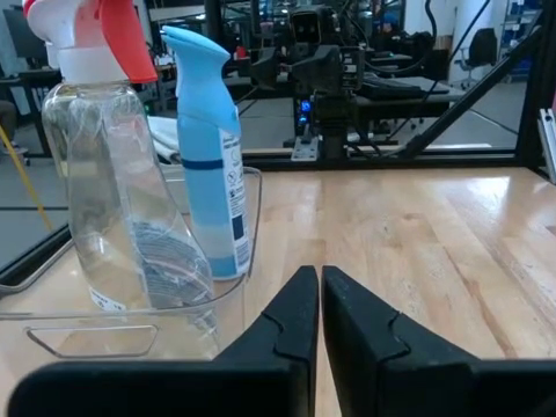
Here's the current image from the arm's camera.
Range to point column 466, row 300?
A. 35 cm B. 21 cm
A
In this picture, how far from the camera is point column 297, row 151?
A. 141 cm B. 79 cm
B
Okay, point column 74, row 255 versus point column 359, row 161: which one's closer to the camera?
A. point column 74, row 255 B. point column 359, row 161
A
point column 77, row 148 vs point column 213, row 276, which is further away
A. point column 77, row 148 B. point column 213, row 276
B
What's the 3D distance point column 77, row 148 to point column 466, row 300?
A. 62 cm B. 34 cm
B
please estimate depth for point column 26, row 373
A. 4 cm B. 30 cm C. 8 cm D. 15 cm
B
